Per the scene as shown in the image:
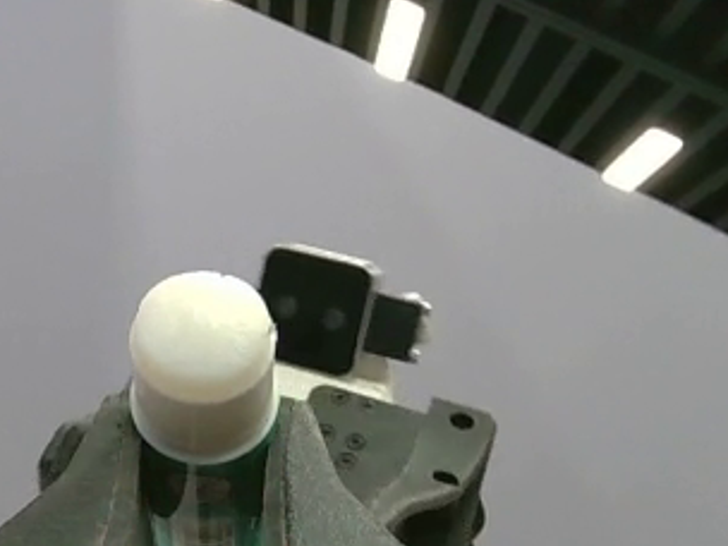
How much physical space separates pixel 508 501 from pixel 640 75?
2103mm

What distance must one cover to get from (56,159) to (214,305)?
2.662ft

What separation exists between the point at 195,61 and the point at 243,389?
0.82m

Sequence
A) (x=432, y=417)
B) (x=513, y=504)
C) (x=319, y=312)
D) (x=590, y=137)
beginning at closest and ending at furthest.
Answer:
(x=432, y=417)
(x=319, y=312)
(x=513, y=504)
(x=590, y=137)

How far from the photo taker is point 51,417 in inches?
32.50

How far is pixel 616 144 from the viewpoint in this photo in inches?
121.42

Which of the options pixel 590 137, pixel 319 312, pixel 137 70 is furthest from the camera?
pixel 590 137

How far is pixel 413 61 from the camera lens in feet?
10.32

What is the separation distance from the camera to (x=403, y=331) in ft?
1.11

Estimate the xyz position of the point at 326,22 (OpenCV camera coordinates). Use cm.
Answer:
(-12.9, -83.2, 315.5)

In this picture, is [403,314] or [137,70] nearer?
[403,314]

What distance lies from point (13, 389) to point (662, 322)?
23.20 inches

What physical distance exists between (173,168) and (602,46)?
6.342 ft

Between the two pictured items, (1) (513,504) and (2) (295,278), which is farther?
(1) (513,504)

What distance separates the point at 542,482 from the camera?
83.7 cm

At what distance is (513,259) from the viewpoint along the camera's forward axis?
0.87 metres

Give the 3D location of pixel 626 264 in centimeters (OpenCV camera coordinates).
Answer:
(23.3, -0.7, 87.5)

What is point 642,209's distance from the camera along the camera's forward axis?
0.89 m

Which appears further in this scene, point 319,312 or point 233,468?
point 319,312

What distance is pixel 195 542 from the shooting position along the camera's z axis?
0.465ft

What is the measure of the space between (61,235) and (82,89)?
14.4 centimetres

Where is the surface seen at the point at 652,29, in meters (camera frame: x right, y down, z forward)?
(0.739, -0.627, 2.534)

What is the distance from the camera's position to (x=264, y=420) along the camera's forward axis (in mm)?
122
